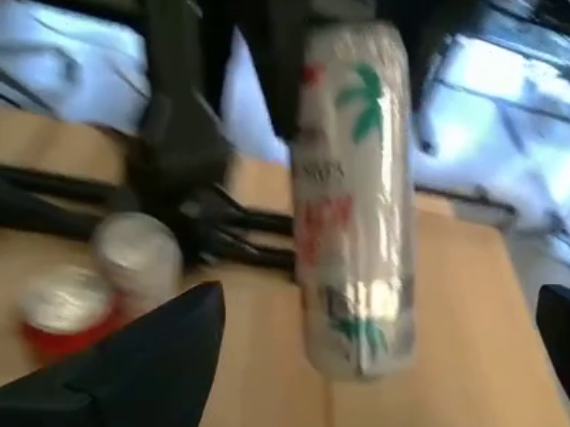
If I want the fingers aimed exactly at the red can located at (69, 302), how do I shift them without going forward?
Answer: The lateral and vertical move bringing the gripper in line with the red can located at (69, 302) is 8.1 inches to the left and 4.3 inches down.
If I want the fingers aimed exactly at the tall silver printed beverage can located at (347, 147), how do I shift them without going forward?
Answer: The lateral and vertical move bringing the gripper in line with the tall silver printed beverage can located at (347, 147) is 0.4 inches to the left and 0.7 inches up.
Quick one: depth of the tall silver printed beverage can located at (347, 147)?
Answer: The camera is separated from the tall silver printed beverage can located at (347, 147) by 7.5 inches.
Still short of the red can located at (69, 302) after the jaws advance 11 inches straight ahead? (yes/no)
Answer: no
